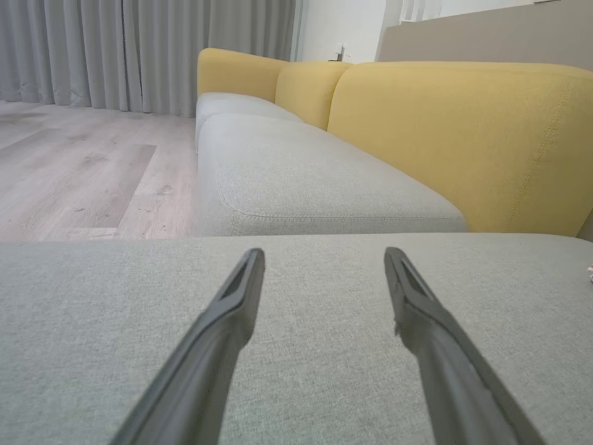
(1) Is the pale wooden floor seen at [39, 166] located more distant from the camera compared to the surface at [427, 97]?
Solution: yes
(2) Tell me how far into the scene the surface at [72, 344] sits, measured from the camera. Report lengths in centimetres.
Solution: 18.2
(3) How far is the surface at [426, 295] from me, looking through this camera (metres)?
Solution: 0.077
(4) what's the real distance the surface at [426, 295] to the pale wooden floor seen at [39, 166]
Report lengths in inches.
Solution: 73.6
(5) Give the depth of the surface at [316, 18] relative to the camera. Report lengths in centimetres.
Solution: 258.9
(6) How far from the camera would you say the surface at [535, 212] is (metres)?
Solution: 0.609
